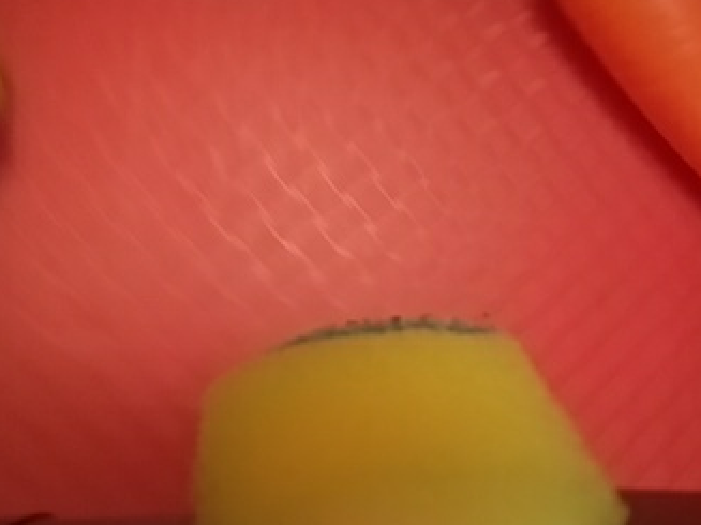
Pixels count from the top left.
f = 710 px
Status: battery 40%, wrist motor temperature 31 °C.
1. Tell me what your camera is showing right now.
A blunt yellow object reaches up from the bottom edge over a red, finely textured surface, and part of a smooth orange object shows in the top right corner.
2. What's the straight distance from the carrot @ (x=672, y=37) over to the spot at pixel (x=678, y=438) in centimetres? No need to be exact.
12cm.
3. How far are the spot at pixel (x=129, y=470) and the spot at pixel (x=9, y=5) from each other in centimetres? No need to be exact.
12cm.
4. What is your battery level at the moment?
My battery is at 40%.
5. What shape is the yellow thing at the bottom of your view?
Blocky, narrowing towards the top
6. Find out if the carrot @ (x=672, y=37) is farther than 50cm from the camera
Nope.
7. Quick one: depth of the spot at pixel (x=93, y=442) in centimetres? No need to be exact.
18cm.
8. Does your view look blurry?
Yes, the view looks blurry.
